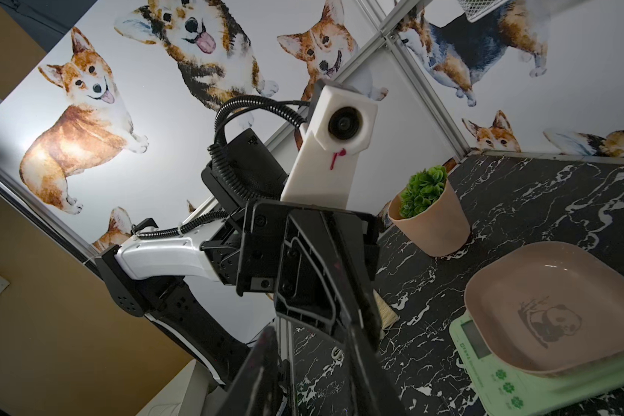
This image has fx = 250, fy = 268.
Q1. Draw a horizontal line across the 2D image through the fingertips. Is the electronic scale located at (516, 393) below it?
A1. Yes.

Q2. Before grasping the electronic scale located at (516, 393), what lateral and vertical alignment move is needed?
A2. Jog 23.0 cm right and 22.7 cm down.

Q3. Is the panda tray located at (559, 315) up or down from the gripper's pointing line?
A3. It's down.

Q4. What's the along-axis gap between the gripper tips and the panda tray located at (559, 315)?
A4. 14.4 cm more.

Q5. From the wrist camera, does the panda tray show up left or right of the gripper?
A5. The panda tray? right.

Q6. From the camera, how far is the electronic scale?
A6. Close to 28.4 cm.

